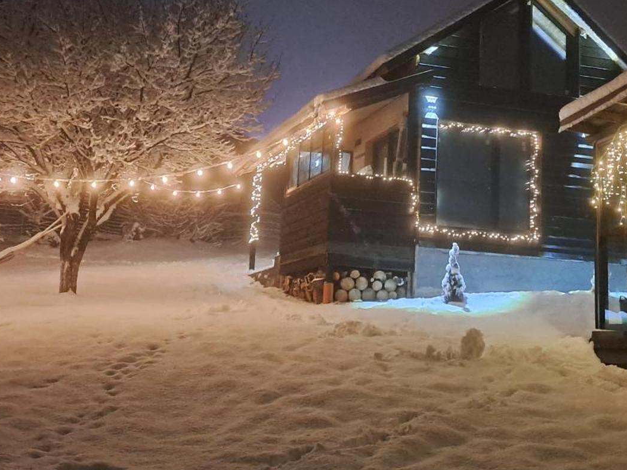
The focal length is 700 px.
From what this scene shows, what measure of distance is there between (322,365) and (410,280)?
8.00m

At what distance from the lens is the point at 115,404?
6.38 meters

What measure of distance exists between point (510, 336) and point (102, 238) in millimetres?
24217

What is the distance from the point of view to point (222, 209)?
32846 mm

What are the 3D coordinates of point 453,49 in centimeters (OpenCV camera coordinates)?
(344, -456, 1688)

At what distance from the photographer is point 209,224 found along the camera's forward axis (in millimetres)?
31891

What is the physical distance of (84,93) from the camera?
49.9 ft

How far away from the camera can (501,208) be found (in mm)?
16894

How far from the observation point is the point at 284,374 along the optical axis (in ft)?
23.8

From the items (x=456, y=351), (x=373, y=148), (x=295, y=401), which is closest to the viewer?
(x=295, y=401)

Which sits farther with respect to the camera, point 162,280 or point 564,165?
point 162,280

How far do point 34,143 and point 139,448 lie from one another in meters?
12.5

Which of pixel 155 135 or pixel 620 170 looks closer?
pixel 620 170

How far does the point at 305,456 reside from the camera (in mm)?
5041

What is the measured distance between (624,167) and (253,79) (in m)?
11.1

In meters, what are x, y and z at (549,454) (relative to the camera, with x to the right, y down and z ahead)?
(1.73, 1.61, 5.09)

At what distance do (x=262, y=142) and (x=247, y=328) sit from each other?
31.9ft

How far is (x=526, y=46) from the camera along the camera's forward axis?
17419 mm

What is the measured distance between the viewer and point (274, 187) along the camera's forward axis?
3667 cm

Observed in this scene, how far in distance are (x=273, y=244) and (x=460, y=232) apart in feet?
55.7

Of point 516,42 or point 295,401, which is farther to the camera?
point 516,42

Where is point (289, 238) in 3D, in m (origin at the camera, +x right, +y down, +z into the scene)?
(-0.58, 0.09, 17.51)

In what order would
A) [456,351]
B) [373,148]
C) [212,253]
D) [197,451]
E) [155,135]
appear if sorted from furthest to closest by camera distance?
[212,253] → [373,148] → [155,135] → [456,351] → [197,451]
